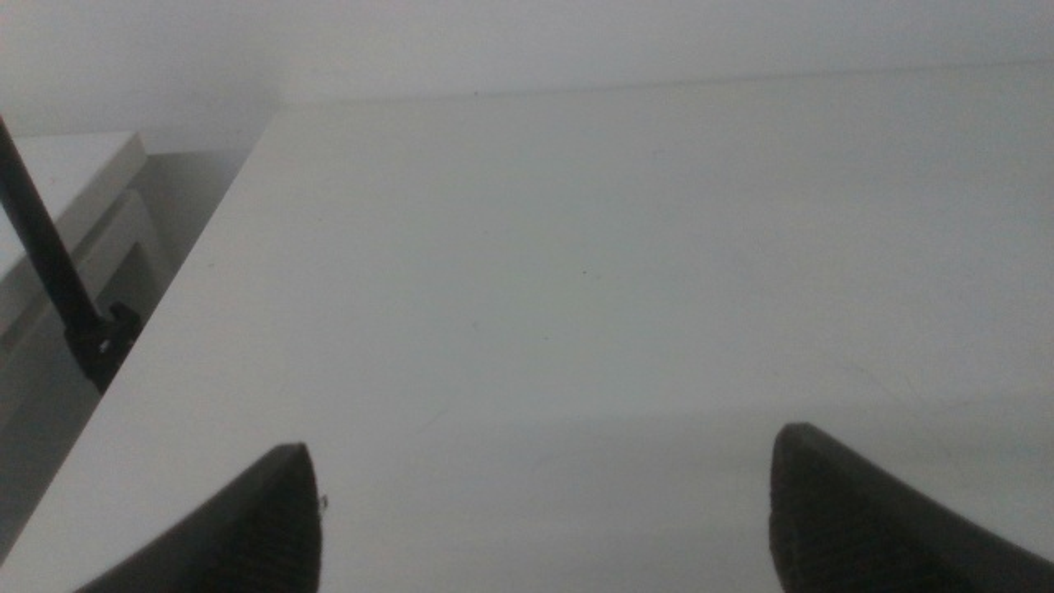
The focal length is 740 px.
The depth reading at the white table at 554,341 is fourteen inches.
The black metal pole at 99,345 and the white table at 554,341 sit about twelve inches from each other.
